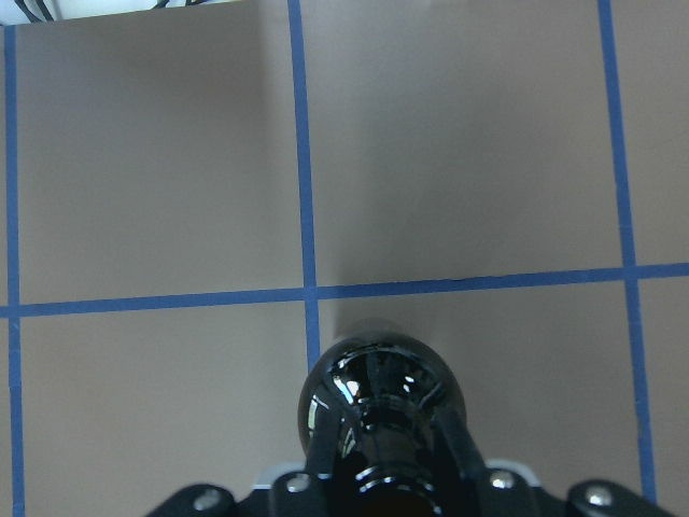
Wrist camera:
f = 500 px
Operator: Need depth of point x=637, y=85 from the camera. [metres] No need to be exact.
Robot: 0.38 metres
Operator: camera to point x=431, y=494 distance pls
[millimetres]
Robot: 123 millimetres
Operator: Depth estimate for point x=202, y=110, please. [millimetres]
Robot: 395 millimetres
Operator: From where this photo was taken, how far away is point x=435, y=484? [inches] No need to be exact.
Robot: 5 inches
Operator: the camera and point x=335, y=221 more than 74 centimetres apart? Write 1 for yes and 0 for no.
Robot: 0
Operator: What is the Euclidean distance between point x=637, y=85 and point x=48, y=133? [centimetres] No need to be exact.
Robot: 46 centimetres
